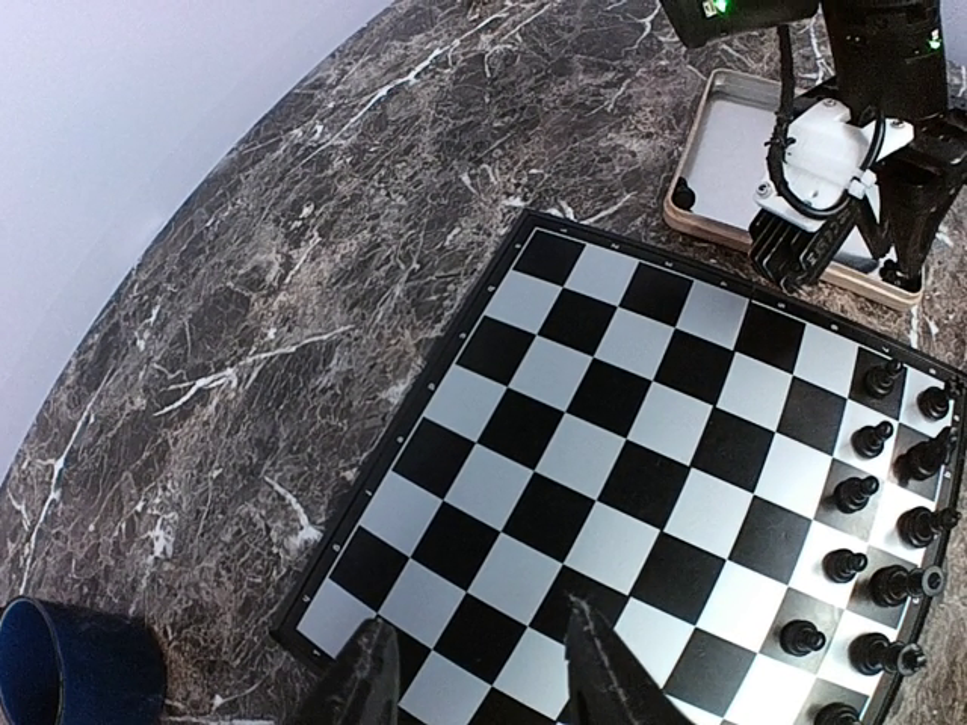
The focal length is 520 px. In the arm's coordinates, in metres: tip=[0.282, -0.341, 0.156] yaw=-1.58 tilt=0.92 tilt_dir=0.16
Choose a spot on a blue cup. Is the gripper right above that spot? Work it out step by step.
Blue cup: at (79, 665)
Spot straight below the gripper: (549, 625)
Gap right in the picture ≈ -0.232 m
Gap up in the picture ≈ -0.045 m
Picture right, in the arm's axes = (cos(yaw), sin(yaw)) = (cos(-1.58), sin(-1.58)) = (-0.009, -1.000)
Picture up, in the arm's axes = (-sin(yaw), cos(yaw)) = (1.000, -0.009)
Move = gap right × picture right + gap up × picture up = -0.232 × (-0.009, -1.000) + (-0.045) × (1.000, -0.009) = (-0.043, 0.232) m
New position = tip + move = (0.282, -0.341) + (-0.043, 0.232) = (0.239, -0.109) m
Length of the move = √((-0.043)² + 0.232²) = 0.236 m
Lined up (within 0.02 m)? 0.236 ≥ 0.02, so no
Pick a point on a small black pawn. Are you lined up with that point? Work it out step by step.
Small black pawn: at (840, 565)
Spot straight below the gripper: (549, 625)
Gap right in the picture ≈ 0.130 m
Gap up in the picture ≈ 0.006 m
Picture right, in the arm's axes = (cos(yaw), sin(yaw)) = (cos(-1.58), sin(-1.58)) = (-0.009, -1.000)
Picture up, in the arm's axes = (-sin(yaw), cos(yaw)) = (1.000, -0.009)
Move = gap right × picture right + gap up × picture up = 0.130 × (-0.009, -1.000) + 0.006 × (1.000, -0.009) = (0.005, -0.130) m
New position = tip + move = (0.282, -0.341) + (0.005, -0.130) = (0.287, -0.471) m
Length of the move = √(0.005² + (-0.130)²) = 0.130 m
Lined up (within 0.02 m)? 0.130 ≥ 0.02, so no
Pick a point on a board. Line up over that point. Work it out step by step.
Board: at (623, 431)
Spot straight below the gripper: (549, 625)
Gap right in the picture ≈ 0.039 m
Gap up in the picture ≈ 0.084 m
Picture right, in the arm's axes = (cos(yaw), sin(yaw)) = (cos(-1.58), sin(-1.58)) = (-0.009, -1.000)
Picture up, in the arm's axes = (-sin(yaw), cos(yaw)) = (1.000, -0.009)
Move = gap right × picture right + gap up × picture up = 0.039 × (-0.009, -1.000) + 0.084 × (1.000, -0.009) = (0.084, -0.040) m
New position = tip + move = (0.282, -0.341) + (0.084, -0.040) = (0.366, -0.381) m
Length of the move = √(0.084² + (-0.040)²) = 0.093 m
Lined up to begin with (within 0.02 m)? 0.093 ≥ 0.02, so no
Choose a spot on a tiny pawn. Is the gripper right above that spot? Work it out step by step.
Tiny pawn: at (871, 438)
Spot straight below the gripper: (549, 625)
Gap right in the picture ≈ 0.156 m
Gap up in the picture ≈ 0.059 m
Picture right, in the arm's axes = (cos(yaw), sin(yaw)) = (cos(-1.58), sin(-1.58)) = (-0.009, -1.000)
Picture up, in the arm's axes = (-sin(yaw), cos(yaw)) = (1.000, -0.009)
Move = gap right × picture right + gap up × picture up = 0.156 × (-0.009, -1.000) + 0.059 × (1.000, -0.009) = (0.058, -0.157) m
New position = tip + move = (0.282, -0.341) + (0.058, -0.157) = (0.340, -0.498) m
Length of the move = √(0.058² + (-0.157)²) = 0.167 m
Lined up (within 0.02 m)? 0.167 ≥ 0.02, so no
